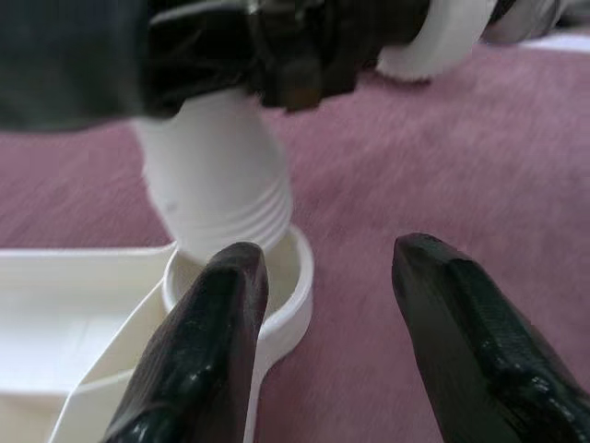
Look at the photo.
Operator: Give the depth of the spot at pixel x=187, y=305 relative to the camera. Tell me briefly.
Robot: 2.6 inches, roughly.
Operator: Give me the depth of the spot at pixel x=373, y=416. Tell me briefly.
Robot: Close to 6.1 inches.
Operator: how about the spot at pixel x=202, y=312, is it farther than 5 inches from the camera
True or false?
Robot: False.
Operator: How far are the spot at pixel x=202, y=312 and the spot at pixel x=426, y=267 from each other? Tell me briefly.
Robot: Somewhere around 1.8 inches.
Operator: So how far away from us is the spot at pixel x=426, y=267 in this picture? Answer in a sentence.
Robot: I'd say 3.1 inches.
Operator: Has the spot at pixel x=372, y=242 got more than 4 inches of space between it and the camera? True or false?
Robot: True.
